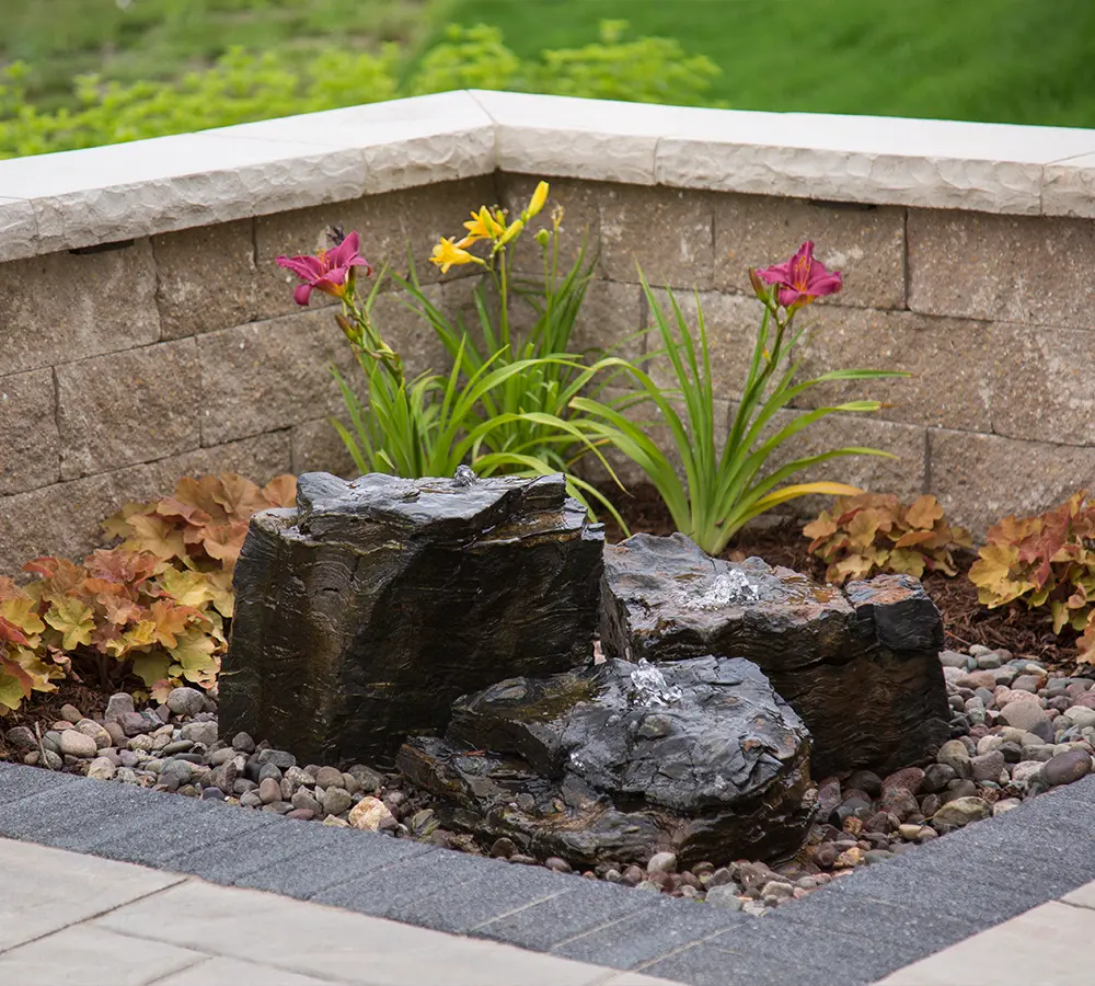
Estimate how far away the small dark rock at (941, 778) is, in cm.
663.8
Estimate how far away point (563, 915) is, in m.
5.104
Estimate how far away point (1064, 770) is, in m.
6.474
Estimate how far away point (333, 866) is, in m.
5.526
